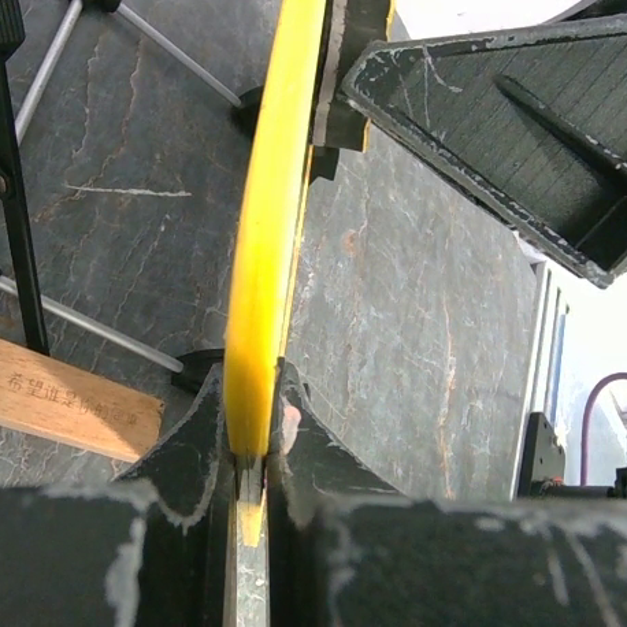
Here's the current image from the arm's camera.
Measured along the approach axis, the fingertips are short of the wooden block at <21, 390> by 2.1 cm.
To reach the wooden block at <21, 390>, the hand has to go left.
